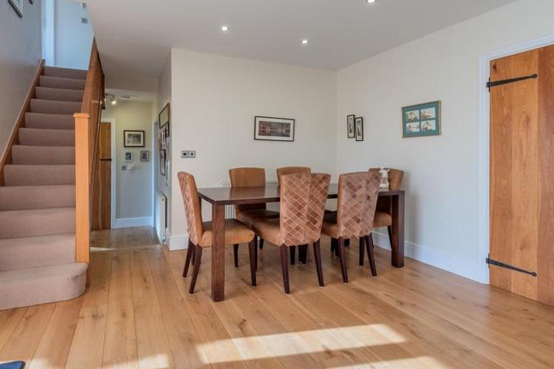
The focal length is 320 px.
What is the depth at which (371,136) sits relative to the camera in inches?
169

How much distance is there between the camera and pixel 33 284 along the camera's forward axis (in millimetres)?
2336

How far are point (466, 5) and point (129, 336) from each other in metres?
3.66

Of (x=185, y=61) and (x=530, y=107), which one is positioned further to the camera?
(x=185, y=61)

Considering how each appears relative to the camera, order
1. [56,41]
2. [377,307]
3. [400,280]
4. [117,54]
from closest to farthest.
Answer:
[377,307] → [400,280] → [117,54] → [56,41]

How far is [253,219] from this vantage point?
10.8 ft

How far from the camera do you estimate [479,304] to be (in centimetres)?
273

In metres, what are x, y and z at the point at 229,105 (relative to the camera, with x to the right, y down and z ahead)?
(-0.66, -1.08, 4.12)

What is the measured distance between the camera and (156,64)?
423 cm

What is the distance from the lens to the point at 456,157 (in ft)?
10.8

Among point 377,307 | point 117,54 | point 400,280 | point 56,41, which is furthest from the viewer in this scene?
point 56,41

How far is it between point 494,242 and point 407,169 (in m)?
1.10

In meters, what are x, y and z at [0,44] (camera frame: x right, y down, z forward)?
(-2.78, -1.40, 2.83)

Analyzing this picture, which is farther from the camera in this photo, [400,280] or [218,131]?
[218,131]

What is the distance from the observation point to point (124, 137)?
5787 millimetres

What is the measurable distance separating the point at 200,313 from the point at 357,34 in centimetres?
309

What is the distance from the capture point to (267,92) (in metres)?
4.37

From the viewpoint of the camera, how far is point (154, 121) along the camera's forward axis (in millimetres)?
5862

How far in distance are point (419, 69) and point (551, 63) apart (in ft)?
3.86

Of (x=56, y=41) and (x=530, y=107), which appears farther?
(x=56, y=41)

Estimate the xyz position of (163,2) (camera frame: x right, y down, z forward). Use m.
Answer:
(-0.98, -1.56, 2.49)

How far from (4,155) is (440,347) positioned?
4123 millimetres

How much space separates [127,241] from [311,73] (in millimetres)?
3717
